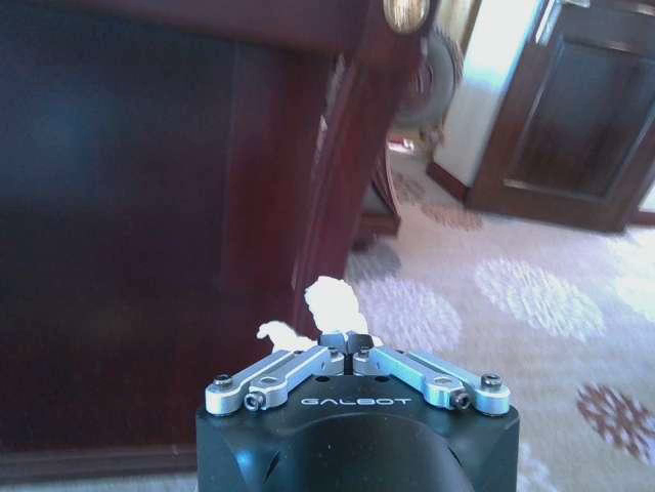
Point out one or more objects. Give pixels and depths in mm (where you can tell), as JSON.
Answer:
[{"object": "table leg", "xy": [347, 144], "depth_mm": 469}, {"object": "crumpled white paper wad", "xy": [331, 304]}]

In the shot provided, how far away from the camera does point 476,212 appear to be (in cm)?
195.8

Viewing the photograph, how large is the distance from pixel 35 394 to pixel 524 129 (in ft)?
6.371

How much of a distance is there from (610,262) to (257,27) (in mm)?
1931

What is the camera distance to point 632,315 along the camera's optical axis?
138.2 cm

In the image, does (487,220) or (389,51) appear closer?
(389,51)

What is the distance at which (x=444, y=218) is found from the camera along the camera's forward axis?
181.9 cm

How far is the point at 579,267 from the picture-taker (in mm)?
1636

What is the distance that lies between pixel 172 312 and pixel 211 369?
0.119 m

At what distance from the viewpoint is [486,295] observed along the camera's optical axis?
1307 millimetres

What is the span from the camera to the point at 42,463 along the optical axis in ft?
1.975

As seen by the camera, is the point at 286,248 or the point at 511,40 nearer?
the point at 286,248

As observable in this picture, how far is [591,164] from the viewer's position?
186.2cm

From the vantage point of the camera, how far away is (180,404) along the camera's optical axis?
61.4cm

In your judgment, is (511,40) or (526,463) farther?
(511,40)

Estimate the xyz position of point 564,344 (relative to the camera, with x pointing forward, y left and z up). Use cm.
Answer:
(115.7, -70.5, -28.0)

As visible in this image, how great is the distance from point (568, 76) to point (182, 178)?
179.9cm

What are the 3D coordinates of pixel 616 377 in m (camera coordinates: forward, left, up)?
(1.073, -0.796, -0.349)
